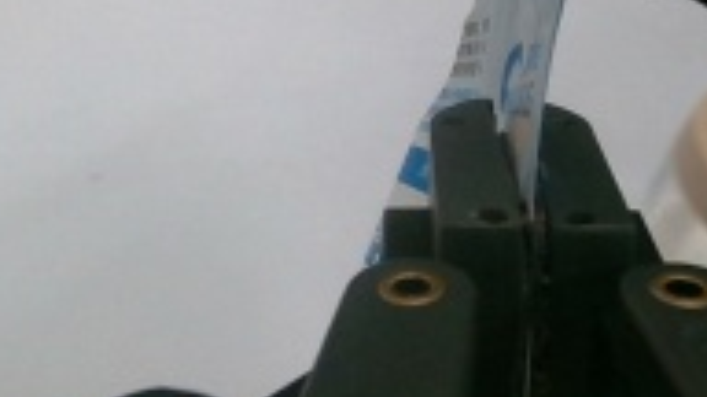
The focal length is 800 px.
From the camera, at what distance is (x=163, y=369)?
0.254 metres

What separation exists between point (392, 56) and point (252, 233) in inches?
5.13

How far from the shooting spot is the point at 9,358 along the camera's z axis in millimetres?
249

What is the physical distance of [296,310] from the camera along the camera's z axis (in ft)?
0.905

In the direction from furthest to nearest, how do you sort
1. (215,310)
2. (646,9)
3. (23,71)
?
(646,9), (23,71), (215,310)

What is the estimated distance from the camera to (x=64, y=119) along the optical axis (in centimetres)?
31.8

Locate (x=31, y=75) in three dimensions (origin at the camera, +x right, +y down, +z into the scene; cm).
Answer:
(-12.6, -4.9, 33.2)

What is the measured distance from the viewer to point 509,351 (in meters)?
0.086

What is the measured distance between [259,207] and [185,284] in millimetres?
43

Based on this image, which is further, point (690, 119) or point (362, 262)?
point (362, 262)

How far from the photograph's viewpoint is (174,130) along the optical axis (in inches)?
12.77

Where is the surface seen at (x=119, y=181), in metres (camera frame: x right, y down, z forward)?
(-0.083, -0.006, 0.301)

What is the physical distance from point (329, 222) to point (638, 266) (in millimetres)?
229

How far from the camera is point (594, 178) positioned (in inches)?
3.73

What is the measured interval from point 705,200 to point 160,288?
17.5 cm

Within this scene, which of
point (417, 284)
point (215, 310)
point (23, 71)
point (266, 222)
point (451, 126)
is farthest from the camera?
point (23, 71)

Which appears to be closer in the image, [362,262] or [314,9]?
[362,262]

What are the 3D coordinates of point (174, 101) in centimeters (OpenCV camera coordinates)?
(-7.1, -4.0, 33.5)

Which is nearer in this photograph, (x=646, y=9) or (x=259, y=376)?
(x=259, y=376)

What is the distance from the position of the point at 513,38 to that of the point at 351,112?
0.244 meters

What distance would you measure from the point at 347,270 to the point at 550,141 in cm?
18.8

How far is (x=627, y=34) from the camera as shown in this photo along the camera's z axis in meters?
0.437

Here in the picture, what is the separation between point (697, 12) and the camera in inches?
18.47
